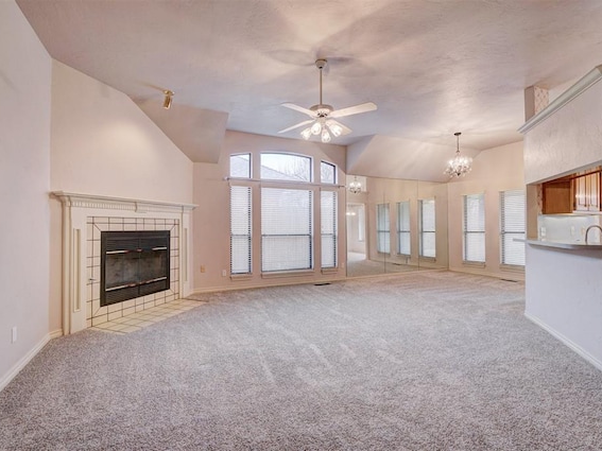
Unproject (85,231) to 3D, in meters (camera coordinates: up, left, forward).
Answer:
(-0.07, 2.45, 3.56)

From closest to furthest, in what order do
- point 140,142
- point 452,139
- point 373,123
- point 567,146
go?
point 567,146 < point 140,142 < point 373,123 < point 452,139

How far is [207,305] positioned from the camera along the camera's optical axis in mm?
4792

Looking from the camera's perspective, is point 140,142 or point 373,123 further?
point 373,123

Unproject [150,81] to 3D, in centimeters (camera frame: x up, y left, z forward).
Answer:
(173, 181, 380)

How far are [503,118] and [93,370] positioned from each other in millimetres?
6518

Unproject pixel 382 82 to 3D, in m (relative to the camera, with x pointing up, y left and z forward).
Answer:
(1.76, -0.99, 4.03)

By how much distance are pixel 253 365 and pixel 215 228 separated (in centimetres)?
350

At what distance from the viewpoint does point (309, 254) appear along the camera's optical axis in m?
6.75

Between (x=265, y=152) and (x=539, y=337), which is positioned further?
(x=265, y=152)

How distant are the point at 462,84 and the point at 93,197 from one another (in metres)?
4.65

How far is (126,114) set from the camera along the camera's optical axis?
4127 millimetres

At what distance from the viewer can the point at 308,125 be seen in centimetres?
557

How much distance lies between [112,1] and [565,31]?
393 centimetres

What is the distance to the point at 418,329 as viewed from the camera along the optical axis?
374 cm

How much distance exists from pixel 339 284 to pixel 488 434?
15.3 feet

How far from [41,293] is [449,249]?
829 cm

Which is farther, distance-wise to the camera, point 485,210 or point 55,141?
point 485,210

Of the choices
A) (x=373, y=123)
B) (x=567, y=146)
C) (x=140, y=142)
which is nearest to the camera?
(x=567, y=146)

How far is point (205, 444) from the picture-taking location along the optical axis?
1.71m

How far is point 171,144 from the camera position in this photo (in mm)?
5060

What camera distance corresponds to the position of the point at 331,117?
3.58 m

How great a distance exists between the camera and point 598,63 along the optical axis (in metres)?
3.69
